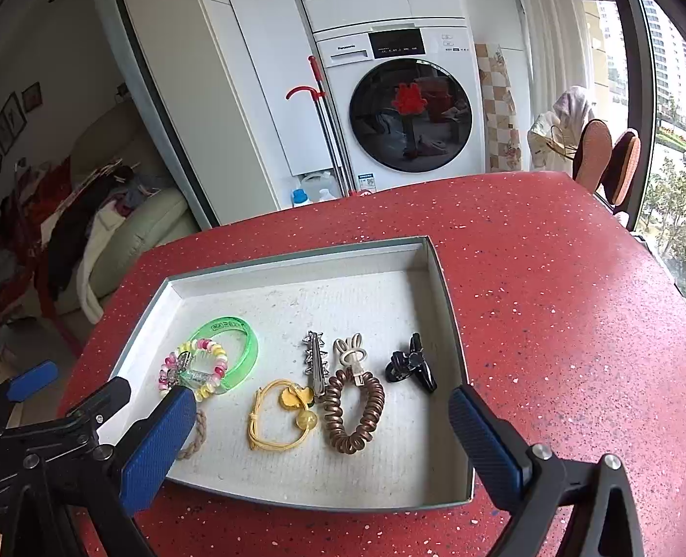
The camera is separated from pixel (174, 310) by 31.1 centimeters.
From where the picture was taken, the tray seen at (410, 311) is about 24.1 centimeters away.
Along the camera's viewing axis, pixel (464, 363) is 15.9 centimeters out.
For pixel (230, 413) versus pixel (145, 284), closer to the camera is pixel (230, 413).
Along the camera's viewing axis, pixel (210, 201) is 105.0 centimeters out.
The distance between the lens and pixel (110, 120) is 107.5 centimeters.
